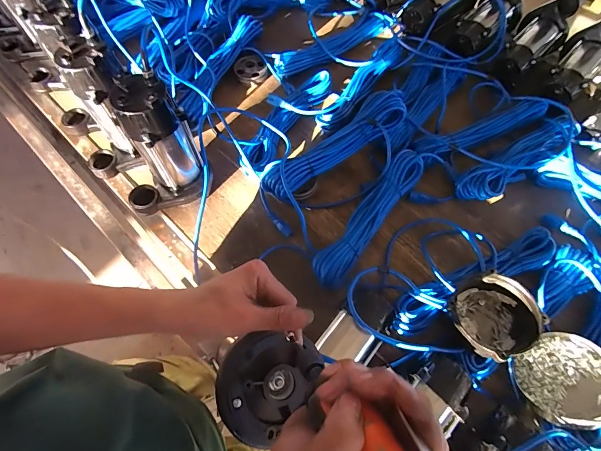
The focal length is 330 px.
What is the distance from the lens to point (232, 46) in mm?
907

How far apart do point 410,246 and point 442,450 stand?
52.8 cm

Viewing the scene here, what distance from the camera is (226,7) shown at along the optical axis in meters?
0.95

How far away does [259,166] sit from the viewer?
0.73 metres

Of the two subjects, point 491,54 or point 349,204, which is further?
point 491,54

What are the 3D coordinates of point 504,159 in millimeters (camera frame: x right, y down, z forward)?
(450, -145, 738)

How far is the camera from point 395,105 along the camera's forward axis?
736mm

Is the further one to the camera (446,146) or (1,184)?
(1,184)

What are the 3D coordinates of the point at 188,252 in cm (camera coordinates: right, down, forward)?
(-22.9, 5.6, 68.8)

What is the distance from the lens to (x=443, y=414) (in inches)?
19.20

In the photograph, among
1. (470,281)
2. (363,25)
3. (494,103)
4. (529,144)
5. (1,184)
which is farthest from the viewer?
(1,184)

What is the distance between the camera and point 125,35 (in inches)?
37.02

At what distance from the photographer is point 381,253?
686 millimetres

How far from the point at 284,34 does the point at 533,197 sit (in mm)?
854

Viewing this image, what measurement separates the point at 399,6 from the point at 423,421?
114.1cm

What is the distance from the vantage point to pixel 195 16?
967 millimetres

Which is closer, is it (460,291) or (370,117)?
(460,291)

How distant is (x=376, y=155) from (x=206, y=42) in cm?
59.4

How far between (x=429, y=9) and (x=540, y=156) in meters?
0.53

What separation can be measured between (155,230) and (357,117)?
0.50 m

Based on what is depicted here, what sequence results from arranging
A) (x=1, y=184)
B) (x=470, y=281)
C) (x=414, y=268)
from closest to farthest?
1. (x=470, y=281)
2. (x=414, y=268)
3. (x=1, y=184)

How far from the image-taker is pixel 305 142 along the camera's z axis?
82.0cm

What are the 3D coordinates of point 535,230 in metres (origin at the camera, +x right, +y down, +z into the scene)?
(0.461, 0.011, 0.655)
